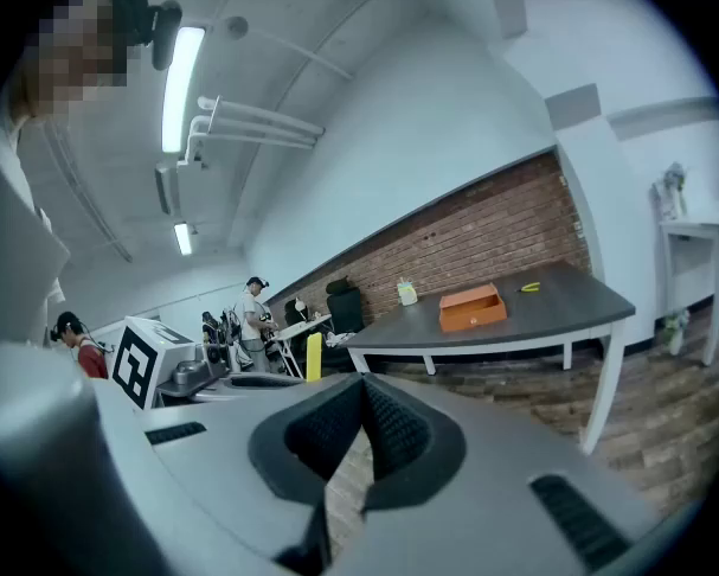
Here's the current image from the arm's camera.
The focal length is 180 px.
How far back from the lens is the spot at (390, 197)? Roughly is fine. Spell it out.

one hundred thirty-nine centimetres

Between the spot at (217, 162) and the spot at (372, 168), which is further from where the shot was taken?

the spot at (217, 162)

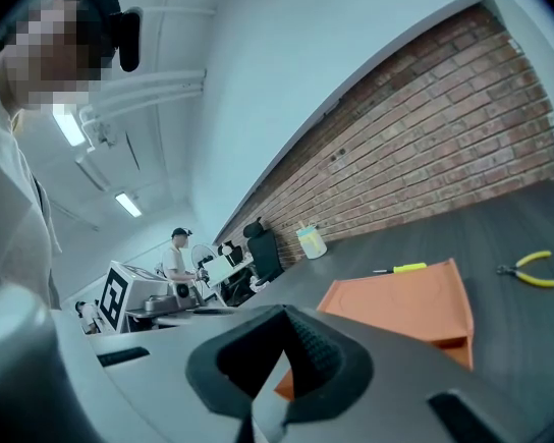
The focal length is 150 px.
How far back from the lens is the spot at (147, 166)? Roughly is fine. Spell it out.

two hundred thirty-seven centimetres

Between the spot at (235, 269) and the spot at (167, 162), which is further from where the shot was taken?

the spot at (167, 162)

